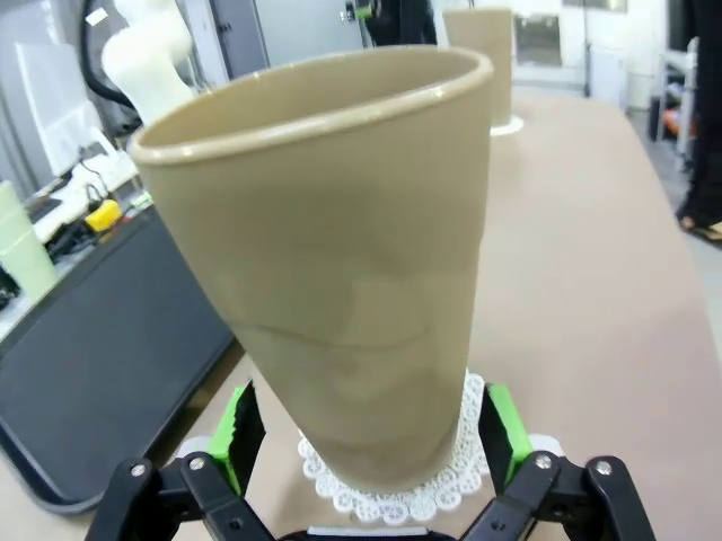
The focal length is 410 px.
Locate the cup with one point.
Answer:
[340, 259]

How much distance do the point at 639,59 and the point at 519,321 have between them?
3887 millimetres

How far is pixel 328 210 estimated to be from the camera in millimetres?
67

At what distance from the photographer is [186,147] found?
0.06 metres

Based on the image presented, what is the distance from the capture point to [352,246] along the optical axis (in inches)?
2.86

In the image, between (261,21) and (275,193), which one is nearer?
(275,193)

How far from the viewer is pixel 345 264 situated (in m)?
0.07

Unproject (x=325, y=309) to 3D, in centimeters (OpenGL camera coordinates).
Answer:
(-0.8, -0.6, -8.2)

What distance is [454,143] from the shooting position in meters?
0.07

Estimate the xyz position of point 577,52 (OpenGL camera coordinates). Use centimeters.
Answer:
(184.5, 200.8, -286.9)

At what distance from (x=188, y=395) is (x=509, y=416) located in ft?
0.56

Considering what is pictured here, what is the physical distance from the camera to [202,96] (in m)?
0.11

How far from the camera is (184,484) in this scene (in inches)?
3.47

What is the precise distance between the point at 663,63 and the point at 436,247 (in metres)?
3.74

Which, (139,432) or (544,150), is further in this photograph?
(544,150)

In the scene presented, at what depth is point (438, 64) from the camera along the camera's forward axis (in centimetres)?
10.4

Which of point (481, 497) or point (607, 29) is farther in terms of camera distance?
point (607, 29)

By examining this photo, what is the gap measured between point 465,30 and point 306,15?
3898 millimetres
